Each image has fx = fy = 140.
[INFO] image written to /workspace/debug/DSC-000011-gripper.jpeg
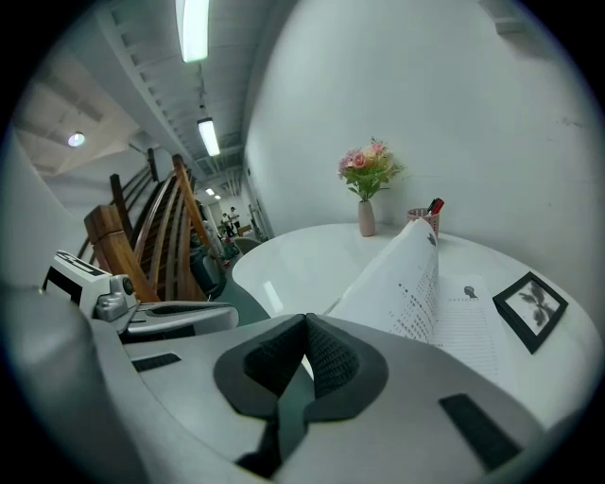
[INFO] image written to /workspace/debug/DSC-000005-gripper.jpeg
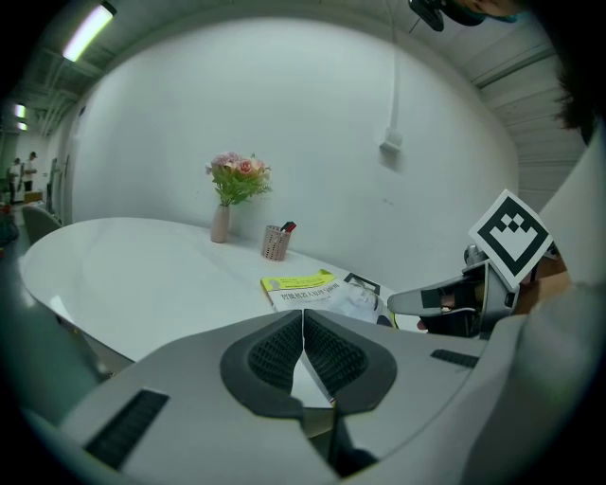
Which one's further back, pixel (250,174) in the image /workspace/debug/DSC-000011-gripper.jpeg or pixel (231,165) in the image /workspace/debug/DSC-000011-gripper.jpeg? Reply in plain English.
The farther one is pixel (231,165) in the image /workspace/debug/DSC-000011-gripper.jpeg.
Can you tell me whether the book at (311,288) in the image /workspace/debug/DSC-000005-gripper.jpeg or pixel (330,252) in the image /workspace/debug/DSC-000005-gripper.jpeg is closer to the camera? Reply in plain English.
The closer one is the book at (311,288) in the image /workspace/debug/DSC-000005-gripper.jpeg.
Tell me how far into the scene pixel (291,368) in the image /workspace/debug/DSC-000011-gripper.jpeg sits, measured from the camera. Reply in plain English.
0.08 m from the camera.
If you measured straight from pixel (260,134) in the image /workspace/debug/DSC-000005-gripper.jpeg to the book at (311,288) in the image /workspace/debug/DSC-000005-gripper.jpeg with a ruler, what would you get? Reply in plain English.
Best guess: 0.60 m.
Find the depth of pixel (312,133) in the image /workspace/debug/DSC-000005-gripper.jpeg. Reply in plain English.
I'd estimate 0.50 m.
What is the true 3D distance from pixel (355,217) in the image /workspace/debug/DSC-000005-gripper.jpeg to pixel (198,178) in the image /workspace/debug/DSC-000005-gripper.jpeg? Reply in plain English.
Roughly 0.70 m in a straight line.
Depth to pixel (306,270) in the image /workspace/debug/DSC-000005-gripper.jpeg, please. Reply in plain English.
It's about 0.45 m away.
